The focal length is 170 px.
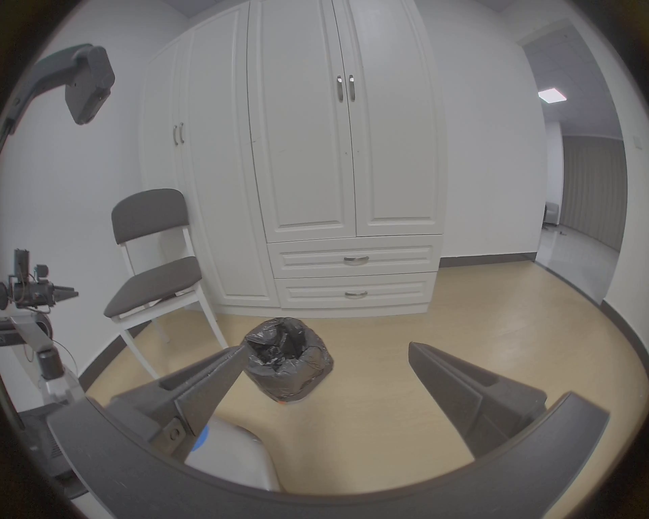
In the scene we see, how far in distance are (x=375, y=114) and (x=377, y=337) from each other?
93.8 centimetres

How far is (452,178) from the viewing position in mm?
1046

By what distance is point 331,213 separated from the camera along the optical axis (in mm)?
695

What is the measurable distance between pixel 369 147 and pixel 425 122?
259mm

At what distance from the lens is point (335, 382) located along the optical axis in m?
0.575

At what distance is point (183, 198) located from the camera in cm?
68.4

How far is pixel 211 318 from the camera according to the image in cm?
58.1

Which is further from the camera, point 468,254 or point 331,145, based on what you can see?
point 468,254

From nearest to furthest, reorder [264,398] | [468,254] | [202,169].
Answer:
[264,398] → [202,169] → [468,254]

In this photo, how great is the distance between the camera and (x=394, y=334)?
0.764m

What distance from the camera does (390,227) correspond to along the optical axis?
2.279ft

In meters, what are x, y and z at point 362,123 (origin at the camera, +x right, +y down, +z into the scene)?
(0.144, -0.512, 0.545)

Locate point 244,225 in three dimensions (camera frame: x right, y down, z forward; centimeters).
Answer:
(-36.3, -15.6, 74.5)

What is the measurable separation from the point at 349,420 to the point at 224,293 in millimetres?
874

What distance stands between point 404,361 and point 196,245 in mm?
1146

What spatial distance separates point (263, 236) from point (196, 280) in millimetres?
344

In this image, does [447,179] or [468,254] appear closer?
[447,179]

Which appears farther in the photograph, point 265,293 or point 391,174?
point 265,293

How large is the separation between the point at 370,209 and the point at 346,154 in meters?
0.232

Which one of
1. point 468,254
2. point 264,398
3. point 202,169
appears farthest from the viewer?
point 468,254

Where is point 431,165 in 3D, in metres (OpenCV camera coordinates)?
(0.427, -0.376, 0.578)

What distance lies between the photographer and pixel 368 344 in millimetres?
729

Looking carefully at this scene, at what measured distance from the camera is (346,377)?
58.8 cm
